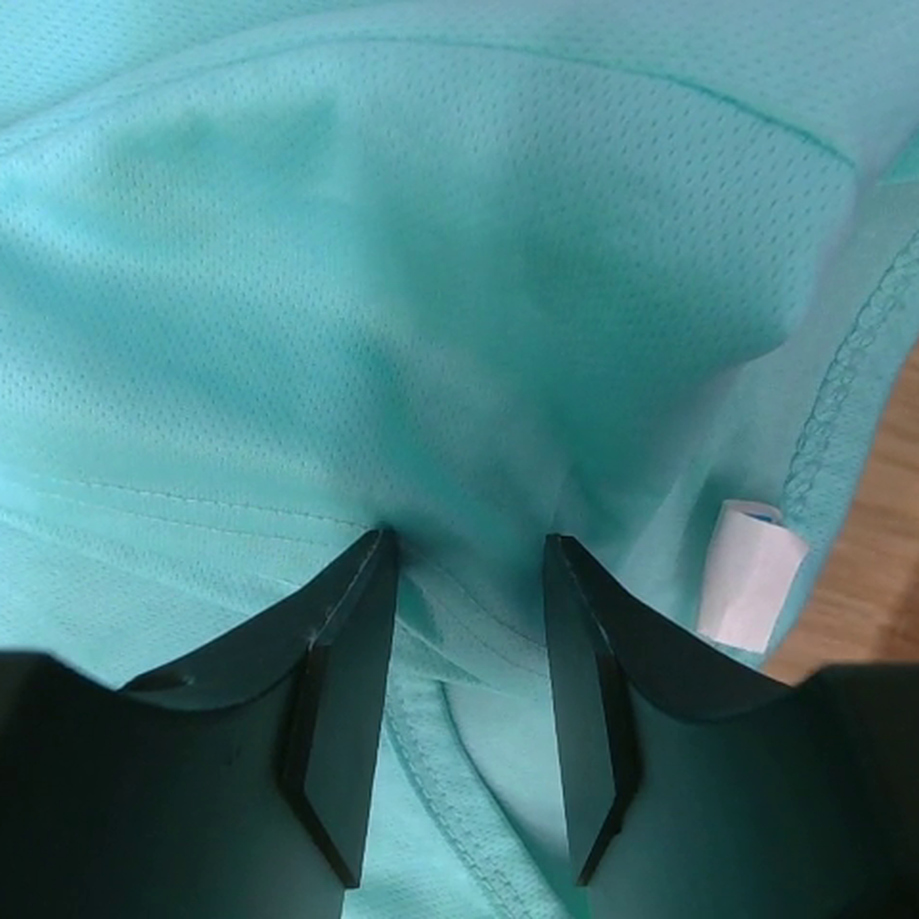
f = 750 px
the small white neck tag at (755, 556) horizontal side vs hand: Right
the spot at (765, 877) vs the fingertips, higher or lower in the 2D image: Lower
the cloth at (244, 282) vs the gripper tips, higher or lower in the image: Higher
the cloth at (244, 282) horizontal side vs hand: Left
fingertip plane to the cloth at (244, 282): 0.032 m
